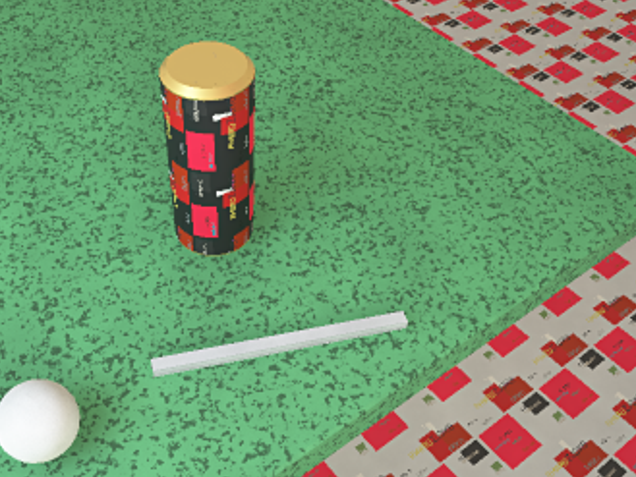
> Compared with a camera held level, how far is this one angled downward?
47°
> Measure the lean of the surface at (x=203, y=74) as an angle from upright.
90°
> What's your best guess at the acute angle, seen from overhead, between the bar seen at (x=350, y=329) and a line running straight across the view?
17°
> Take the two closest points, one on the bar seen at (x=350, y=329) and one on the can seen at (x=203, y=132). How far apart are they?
72 mm
